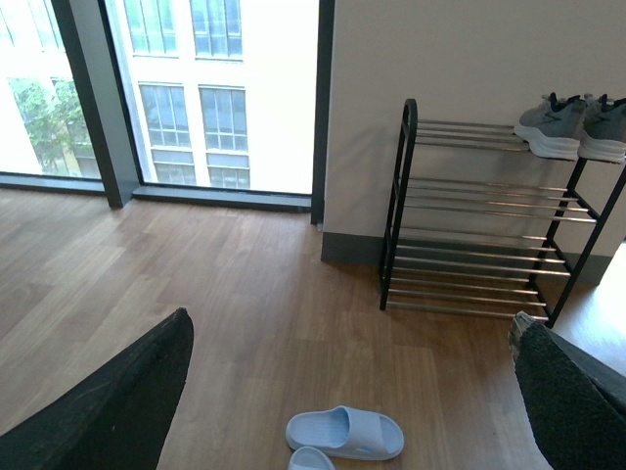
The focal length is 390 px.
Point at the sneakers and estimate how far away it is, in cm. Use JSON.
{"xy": [575, 127], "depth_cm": 73.1}
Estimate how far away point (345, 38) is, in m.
0.908
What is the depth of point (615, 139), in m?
0.707
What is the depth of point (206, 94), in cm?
157.5
